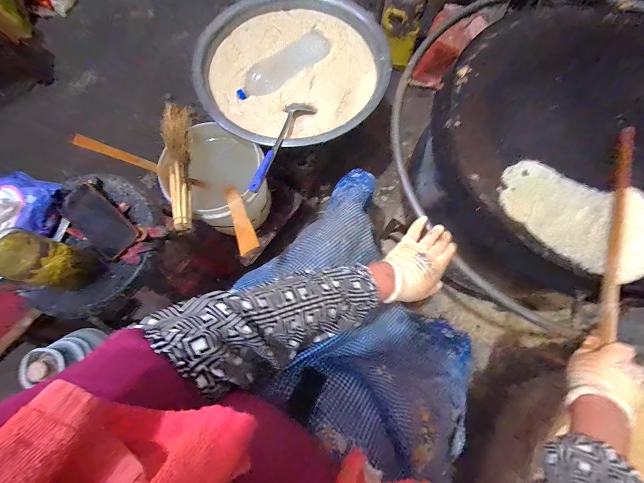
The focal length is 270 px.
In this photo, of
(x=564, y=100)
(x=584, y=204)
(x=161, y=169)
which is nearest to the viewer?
(x=584, y=204)

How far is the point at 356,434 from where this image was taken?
336 millimetres

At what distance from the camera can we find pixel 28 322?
0.686m

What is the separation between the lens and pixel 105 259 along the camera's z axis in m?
0.531

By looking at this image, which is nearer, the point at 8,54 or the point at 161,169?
the point at 161,169

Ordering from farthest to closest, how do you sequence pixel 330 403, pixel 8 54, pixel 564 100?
pixel 8 54 > pixel 564 100 > pixel 330 403

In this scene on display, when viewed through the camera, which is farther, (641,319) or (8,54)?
(8,54)

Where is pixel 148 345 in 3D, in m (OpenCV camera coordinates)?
(-0.142, 0.085, 0.223)

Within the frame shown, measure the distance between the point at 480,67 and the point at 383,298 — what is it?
1.737 feet

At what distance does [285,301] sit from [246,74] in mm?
722

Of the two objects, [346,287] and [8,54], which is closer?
[346,287]

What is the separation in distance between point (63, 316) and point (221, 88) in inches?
25.71

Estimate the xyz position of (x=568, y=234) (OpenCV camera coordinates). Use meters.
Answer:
(0.425, -0.012, 0.473)

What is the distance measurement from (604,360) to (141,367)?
1.816ft

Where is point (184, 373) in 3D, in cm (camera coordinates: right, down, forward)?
(-11.0, 10.6, 21.9)

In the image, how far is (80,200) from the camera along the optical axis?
56.5 cm

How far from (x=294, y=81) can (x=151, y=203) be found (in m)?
0.510

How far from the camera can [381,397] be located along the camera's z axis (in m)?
0.404

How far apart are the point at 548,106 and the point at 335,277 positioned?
561mm

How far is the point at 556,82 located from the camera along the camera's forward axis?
1.806 feet

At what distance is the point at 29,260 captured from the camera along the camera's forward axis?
44.5cm

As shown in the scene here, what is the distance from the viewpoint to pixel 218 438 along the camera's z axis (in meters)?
0.160

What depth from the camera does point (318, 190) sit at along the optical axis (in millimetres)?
1066
